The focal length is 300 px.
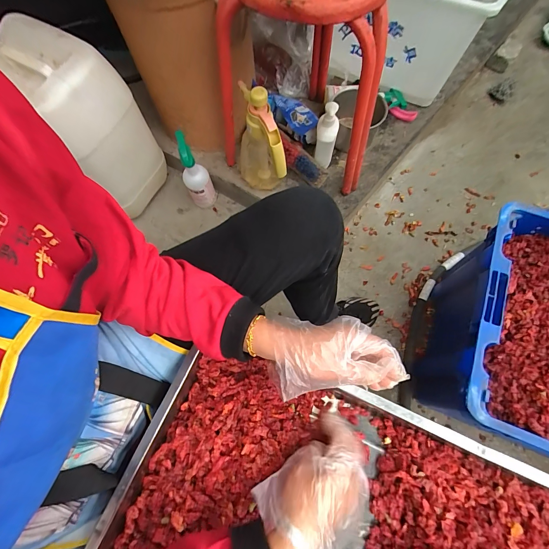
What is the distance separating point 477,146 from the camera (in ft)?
3.307

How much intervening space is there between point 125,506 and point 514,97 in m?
1.499

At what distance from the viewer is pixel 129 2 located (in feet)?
1.837

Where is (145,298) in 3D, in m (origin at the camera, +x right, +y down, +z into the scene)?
(-0.147, 0.027, 0.336)

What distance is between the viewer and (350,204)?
89.8cm

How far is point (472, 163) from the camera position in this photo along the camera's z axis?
39.61 inches

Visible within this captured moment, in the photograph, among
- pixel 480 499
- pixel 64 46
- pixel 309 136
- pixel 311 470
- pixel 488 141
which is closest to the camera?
pixel 311 470

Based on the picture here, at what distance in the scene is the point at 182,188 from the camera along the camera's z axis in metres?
0.944

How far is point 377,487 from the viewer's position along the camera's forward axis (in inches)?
14.81

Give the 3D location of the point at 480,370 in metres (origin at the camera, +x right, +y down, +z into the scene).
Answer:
(0.337, 0.156, 0.484)

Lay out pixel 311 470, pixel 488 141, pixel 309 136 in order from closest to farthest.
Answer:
pixel 311 470 → pixel 309 136 → pixel 488 141

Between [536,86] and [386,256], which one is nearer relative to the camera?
[386,256]

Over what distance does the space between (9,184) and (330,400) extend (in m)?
0.406

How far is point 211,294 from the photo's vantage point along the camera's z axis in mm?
349

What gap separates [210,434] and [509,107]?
1.334m

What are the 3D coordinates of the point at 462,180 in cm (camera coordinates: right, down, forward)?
(63.3, -31.7, 99.6)

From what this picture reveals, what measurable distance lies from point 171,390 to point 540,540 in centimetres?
46.0

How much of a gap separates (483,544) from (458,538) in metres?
0.026

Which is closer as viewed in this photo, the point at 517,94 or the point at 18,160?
the point at 18,160

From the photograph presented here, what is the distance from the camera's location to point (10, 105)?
0.185m

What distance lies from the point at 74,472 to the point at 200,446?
0.432 feet

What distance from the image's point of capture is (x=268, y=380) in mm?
399

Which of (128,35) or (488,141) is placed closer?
(128,35)
